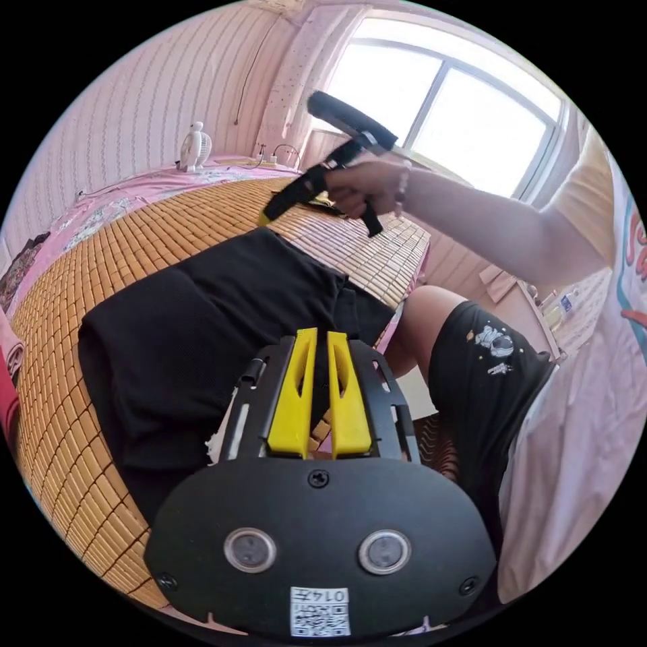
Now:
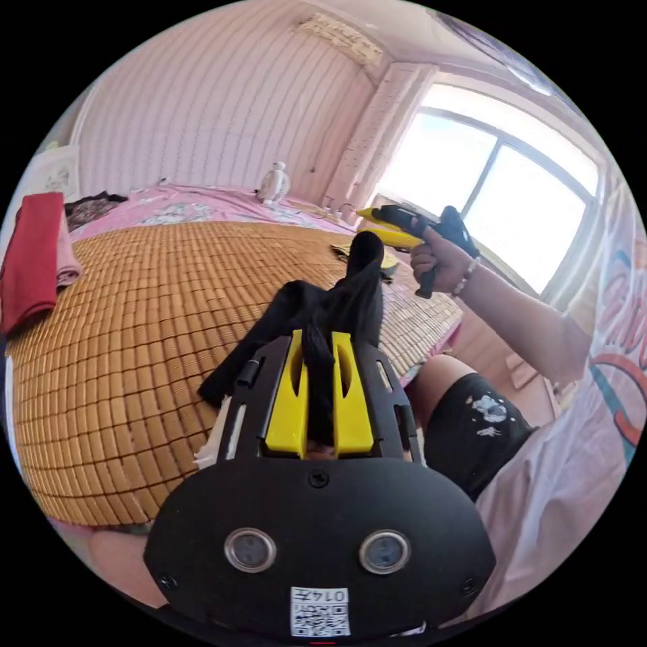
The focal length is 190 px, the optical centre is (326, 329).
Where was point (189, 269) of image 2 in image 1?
[113, 280]
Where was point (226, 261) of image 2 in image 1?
[152, 250]
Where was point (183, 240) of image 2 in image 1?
[104, 247]
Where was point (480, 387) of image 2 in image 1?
[479, 318]
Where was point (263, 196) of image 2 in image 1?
[185, 164]
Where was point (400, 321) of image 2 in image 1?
[370, 257]
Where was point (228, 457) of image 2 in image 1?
on the gripper
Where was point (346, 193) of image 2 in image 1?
[280, 134]
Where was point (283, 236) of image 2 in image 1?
[214, 198]
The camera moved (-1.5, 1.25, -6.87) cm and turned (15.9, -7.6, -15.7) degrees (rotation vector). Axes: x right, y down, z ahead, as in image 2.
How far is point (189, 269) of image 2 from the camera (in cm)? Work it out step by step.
In image 1: (113, 280)
Lens distortion: too large to triangulate
Estimated depth ≈ 33.9 cm
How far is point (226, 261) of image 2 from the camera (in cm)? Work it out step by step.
In image 1: (152, 250)
Lens distortion: too large to triangulate
Estimated depth ≈ 41.2 cm
